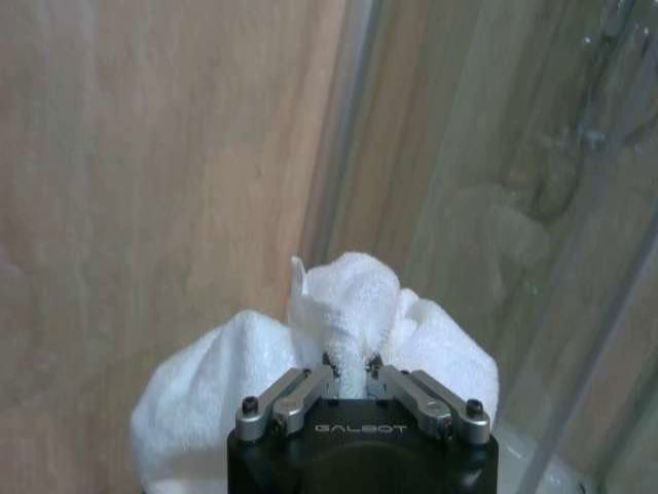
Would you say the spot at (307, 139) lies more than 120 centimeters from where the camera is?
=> No.
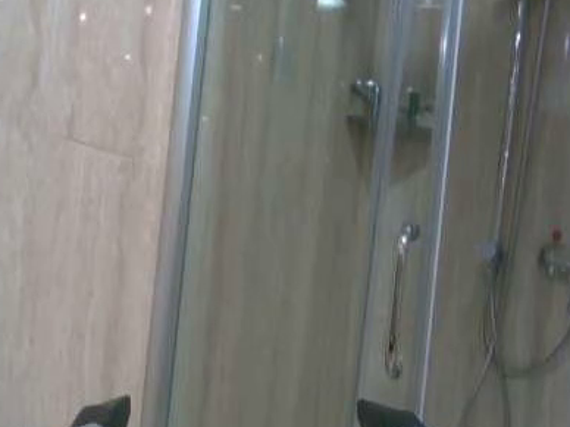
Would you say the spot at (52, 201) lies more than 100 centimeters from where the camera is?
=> No.
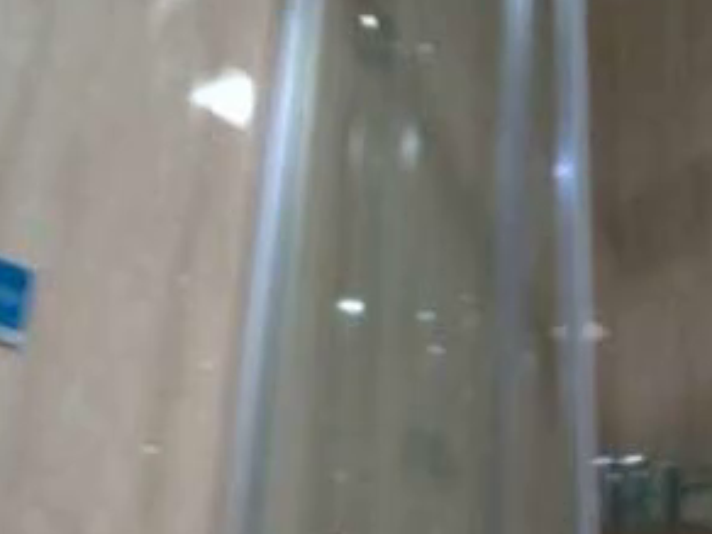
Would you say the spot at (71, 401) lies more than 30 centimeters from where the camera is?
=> Yes.
